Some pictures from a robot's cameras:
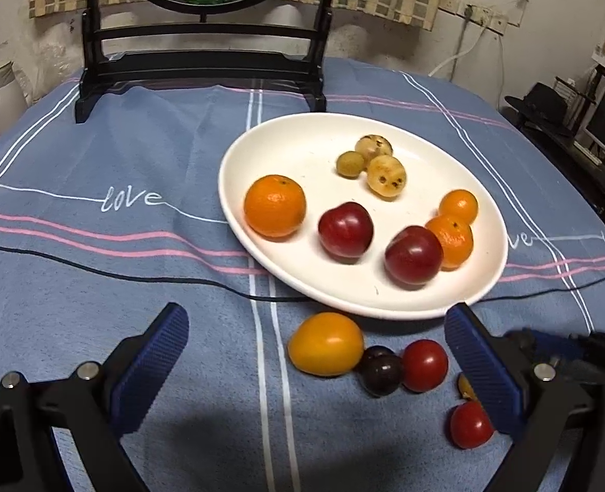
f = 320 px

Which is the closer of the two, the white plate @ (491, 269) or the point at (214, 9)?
The white plate @ (491, 269).
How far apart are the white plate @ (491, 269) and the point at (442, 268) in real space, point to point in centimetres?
~4.1 centimeters.
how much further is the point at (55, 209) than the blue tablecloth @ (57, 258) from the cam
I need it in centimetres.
~2.9 centimeters.
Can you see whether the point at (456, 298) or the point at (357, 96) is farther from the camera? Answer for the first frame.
The point at (357, 96).
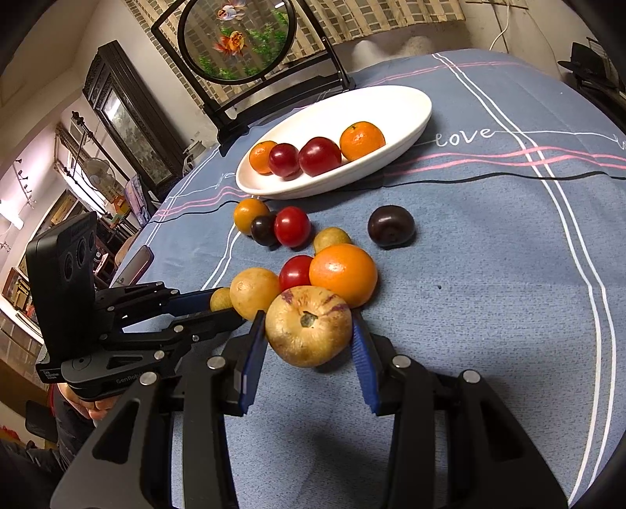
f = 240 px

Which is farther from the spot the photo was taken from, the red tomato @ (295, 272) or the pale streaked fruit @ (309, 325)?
The red tomato.
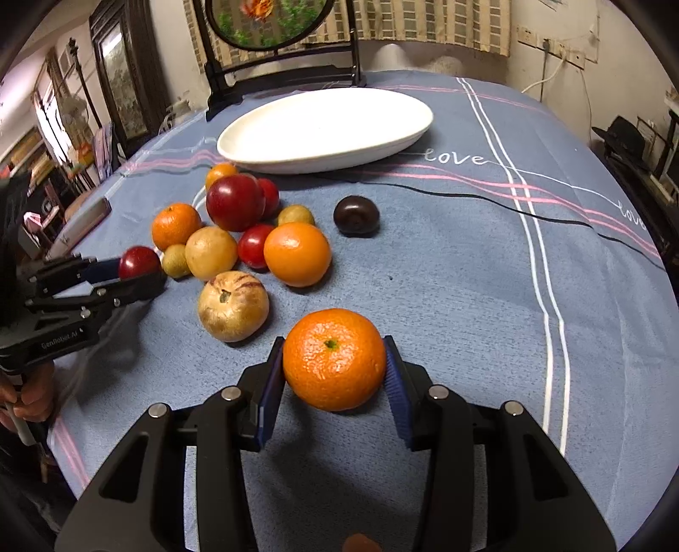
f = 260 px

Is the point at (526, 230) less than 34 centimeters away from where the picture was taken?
Yep.
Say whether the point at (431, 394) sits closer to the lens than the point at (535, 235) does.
Yep.
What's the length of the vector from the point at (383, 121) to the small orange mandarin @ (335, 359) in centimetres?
~30.5 centimeters.
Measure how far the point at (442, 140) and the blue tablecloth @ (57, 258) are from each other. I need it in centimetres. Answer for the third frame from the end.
~46.1 centimeters.
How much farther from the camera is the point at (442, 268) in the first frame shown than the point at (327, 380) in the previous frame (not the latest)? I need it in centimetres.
11.9 centimeters.
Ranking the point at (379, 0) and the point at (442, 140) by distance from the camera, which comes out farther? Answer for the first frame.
The point at (379, 0).
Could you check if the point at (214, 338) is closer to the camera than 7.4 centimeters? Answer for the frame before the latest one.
Nope.
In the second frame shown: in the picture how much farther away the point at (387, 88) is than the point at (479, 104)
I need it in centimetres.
~7.6 centimeters.
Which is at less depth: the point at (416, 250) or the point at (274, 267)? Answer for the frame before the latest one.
The point at (416, 250).
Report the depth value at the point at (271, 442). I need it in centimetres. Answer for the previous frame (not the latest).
~10.5 centimeters.
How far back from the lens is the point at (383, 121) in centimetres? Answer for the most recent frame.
~28.6 centimeters.
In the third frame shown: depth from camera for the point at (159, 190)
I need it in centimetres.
~28.1 centimeters.
